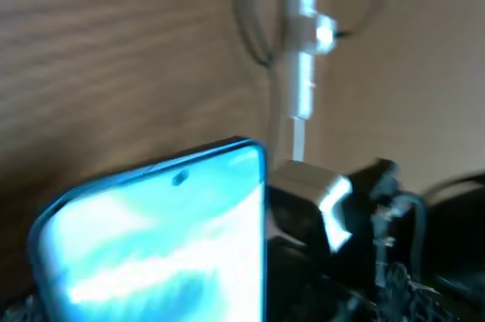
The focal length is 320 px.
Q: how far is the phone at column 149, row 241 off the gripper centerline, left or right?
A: Roughly 2.3 cm left.
